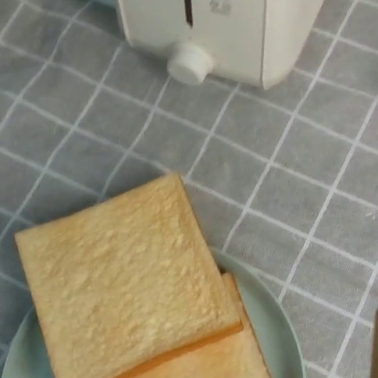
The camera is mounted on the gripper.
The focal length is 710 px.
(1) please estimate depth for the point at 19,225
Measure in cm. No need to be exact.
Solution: 51 cm
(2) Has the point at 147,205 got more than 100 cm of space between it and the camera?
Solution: nope
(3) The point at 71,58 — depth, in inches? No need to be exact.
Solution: 22 in
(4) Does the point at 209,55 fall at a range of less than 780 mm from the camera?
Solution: yep
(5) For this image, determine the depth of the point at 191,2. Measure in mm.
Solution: 446 mm
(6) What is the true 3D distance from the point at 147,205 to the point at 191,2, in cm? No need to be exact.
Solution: 13 cm
